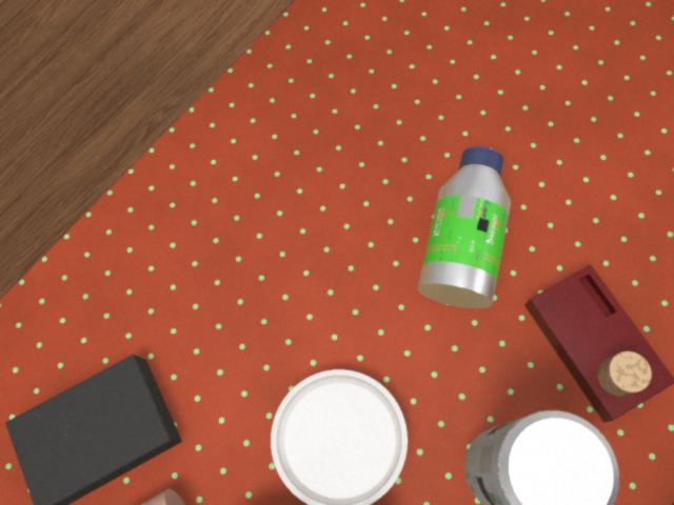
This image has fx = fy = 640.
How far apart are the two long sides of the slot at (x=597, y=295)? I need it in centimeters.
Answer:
0.9 centimeters.
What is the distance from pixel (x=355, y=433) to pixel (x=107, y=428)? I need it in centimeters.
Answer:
16.0 centimeters.
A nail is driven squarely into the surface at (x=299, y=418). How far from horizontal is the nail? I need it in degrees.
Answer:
90 deg.
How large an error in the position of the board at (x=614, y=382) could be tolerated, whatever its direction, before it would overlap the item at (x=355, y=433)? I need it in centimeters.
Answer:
11.2 centimeters.
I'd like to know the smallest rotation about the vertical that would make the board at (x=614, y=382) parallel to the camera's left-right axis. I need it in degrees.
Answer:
61 deg.
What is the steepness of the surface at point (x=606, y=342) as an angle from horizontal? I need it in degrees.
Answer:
0 deg.
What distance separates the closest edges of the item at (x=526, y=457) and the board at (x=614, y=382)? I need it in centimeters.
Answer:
4.5 centimeters.
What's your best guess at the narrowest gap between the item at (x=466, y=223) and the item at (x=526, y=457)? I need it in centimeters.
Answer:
7.6 centimeters.
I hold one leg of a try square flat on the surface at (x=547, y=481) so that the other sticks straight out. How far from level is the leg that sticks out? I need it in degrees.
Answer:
90 deg.
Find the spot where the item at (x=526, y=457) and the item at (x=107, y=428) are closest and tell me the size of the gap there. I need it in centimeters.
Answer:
18.7 centimeters.
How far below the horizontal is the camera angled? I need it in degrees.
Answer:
71 deg.
